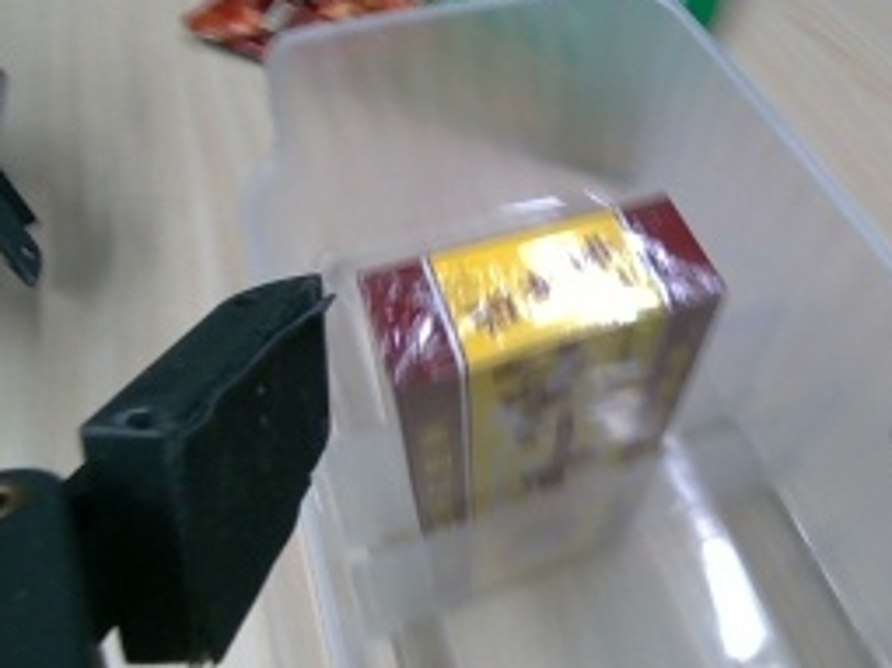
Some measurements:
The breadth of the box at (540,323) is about 6 centimeters.
